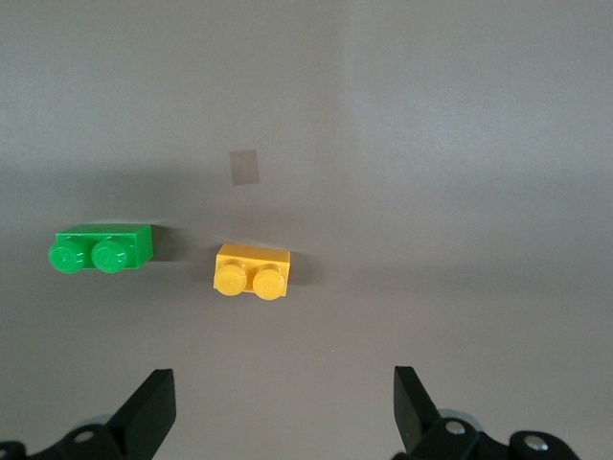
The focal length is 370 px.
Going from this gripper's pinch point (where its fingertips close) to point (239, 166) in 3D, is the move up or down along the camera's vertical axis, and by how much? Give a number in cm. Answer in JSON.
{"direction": "up", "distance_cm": 12.2}

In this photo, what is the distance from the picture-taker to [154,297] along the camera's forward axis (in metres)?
0.350

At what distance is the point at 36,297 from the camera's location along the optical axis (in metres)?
0.341

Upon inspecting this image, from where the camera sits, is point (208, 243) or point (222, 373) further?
point (222, 373)

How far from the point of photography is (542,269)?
0.374m

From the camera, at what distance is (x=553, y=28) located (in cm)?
32.2

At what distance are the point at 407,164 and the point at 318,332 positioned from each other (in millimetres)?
183

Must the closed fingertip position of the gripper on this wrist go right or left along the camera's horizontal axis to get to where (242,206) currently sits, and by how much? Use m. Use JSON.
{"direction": "left", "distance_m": 0.050}

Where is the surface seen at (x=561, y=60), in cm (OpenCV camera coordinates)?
(22.6, -15.5, 32.9)

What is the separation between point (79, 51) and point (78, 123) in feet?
0.186

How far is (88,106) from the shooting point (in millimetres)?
308

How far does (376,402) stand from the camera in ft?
1.292

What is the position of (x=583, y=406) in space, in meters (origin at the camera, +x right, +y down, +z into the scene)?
(0.309, 0.194, 0.415)

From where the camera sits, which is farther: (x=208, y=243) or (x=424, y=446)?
(x=208, y=243)

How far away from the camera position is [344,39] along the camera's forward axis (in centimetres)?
31.2

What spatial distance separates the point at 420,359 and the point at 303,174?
0.227m

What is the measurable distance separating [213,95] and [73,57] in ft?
0.375

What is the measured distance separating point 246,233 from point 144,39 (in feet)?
0.593

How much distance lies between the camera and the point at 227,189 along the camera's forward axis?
0.333 meters

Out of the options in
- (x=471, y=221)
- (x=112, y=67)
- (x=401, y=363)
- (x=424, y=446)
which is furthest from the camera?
(x=401, y=363)

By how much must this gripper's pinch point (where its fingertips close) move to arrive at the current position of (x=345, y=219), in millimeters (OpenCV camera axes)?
(44, -76, 183)

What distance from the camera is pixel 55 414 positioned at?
1.208 feet

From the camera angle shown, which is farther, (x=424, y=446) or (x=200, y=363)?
(x=200, y=363)

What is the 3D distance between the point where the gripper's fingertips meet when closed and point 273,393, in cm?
24.2

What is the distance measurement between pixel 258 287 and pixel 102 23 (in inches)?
9.69

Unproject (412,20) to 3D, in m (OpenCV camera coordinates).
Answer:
(0.087, -0.181, 0.312)

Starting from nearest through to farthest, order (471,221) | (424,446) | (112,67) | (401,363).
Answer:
(424,446) < (112,67) < (471,221) < (401,363)
